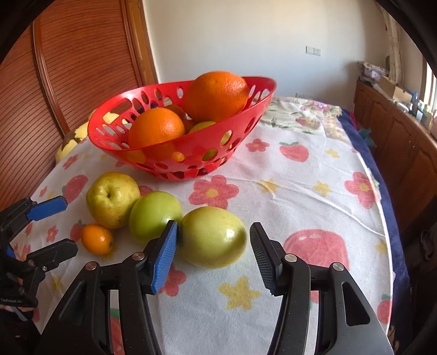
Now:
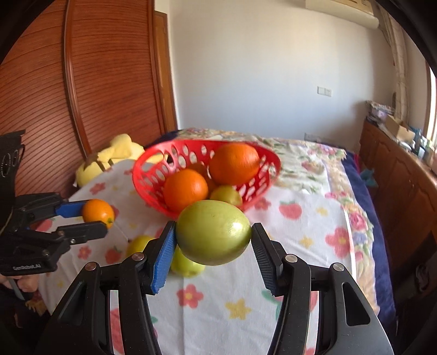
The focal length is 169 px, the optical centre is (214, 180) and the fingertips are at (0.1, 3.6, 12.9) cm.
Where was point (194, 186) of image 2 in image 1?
[164, 126]
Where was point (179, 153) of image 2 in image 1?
[150, 99]
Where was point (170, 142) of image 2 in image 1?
[139, 89]
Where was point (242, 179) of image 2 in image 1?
[226, 109]
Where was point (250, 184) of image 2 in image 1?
[238, 117]
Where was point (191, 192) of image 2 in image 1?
[160, 132]
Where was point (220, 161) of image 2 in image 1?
[196, 90]
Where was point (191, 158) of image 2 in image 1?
[165, 103]
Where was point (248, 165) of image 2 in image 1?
[233, 92]
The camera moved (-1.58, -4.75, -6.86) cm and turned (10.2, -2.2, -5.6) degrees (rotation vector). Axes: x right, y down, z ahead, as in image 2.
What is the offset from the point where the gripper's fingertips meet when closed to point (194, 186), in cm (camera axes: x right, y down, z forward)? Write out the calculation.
Same point in image 1: (164, 126)
Lens distortion: too large to triangulate
Depth by eye ≈ 26.4 cm
Right of the camera = (x − centre x) × depth / focal length = (194 − 214) × 26.4 / 169 = -3.1 cm
Down from the camera = (y − centre y) × depth / focal length = (186 − 180) × 26.4 / 169 = 0.9 cm
From the fingertips = (right, down, depth) − fingertips = (-3.1, 0.9, 26.4) − (0.1, 3.6, 12.9) = (-3.2, -2.7, 13.5) cm
Would the fingertips close on that exact spot? no
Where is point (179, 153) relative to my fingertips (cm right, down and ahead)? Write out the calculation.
Same point in image 1: (150, 99)
Lens distortion: too large to triangulate
Depth by eye ≈ 36.1 cm
Right of the camera ≈ -7.7 cm
Down from the camera ≈ -6.1 cm
From the fingertips = (right, down, depth) − fingertips = (-7.7, -6.1, 36.1) − (0.1, 3.6, 12.9) = (-7.8, -9.7, 23.2) cm
Would the fingertips close on that exact spot? no
